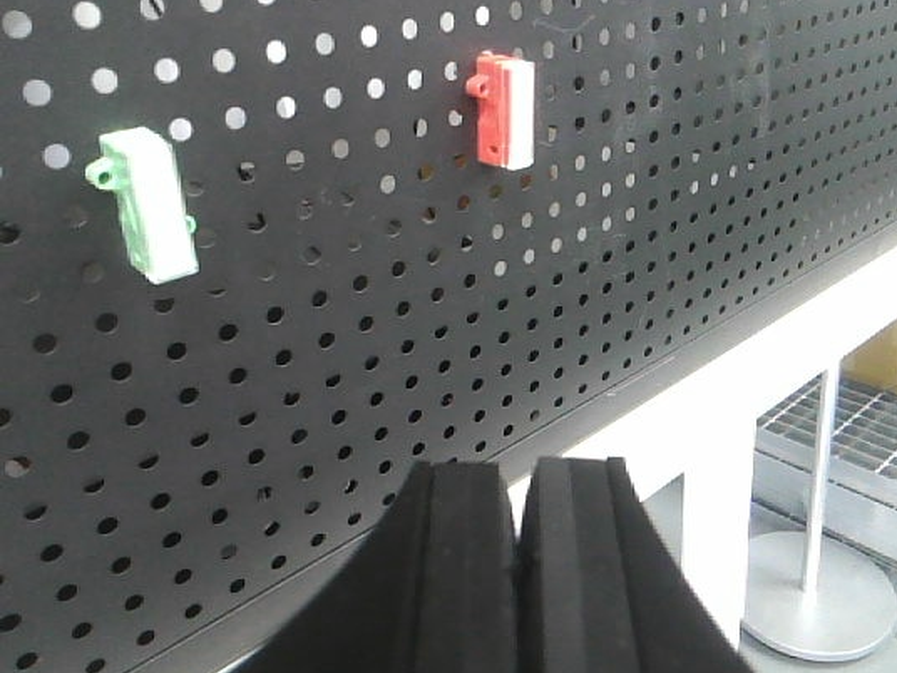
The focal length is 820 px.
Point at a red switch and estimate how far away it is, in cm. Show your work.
Pixel: (504, 107)
Opposite edges: (500, 54), (500, 166)
Size in pixels = 166 - 54 = 112 px
Real size: about 3.8 cm
Depth = focal length * real size / size in pixels = 820 * 3.8 / 112 = 27.8 cm
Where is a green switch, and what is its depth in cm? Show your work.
Pixel: (148, 201)
Opposite edges: (119, 130), (166, 282)
Size in pixels = sqrt((166 - 119)^2 + (282 - 130)^2) = 159 px
Real size: about 4.1 cm
Depth = focal length * real size / size in pixels = 820 * 4.1 / 159 = 21.1 cm
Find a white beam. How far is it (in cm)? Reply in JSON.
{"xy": [871, 298], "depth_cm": 53.4}
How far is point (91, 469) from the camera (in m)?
0.241
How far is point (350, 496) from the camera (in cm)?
31.0
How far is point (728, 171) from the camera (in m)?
0.423
